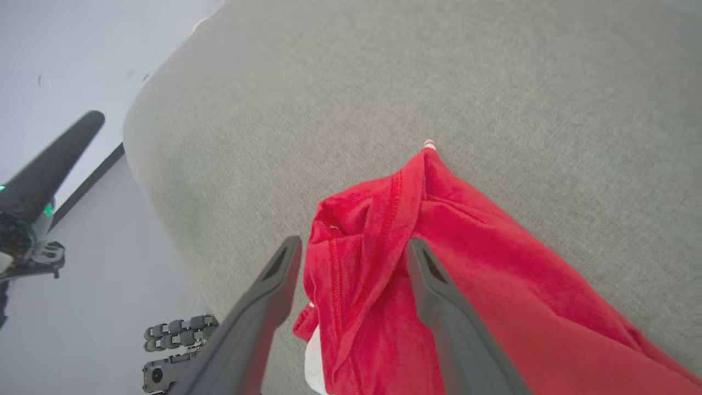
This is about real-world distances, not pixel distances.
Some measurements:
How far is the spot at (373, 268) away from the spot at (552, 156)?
I'd say 152 millimetres.
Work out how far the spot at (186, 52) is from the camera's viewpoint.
Depth: 362 millimetres.
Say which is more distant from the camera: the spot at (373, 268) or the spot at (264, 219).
The farther one is the spot at (264, 219).
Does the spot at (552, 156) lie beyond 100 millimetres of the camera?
Yes.
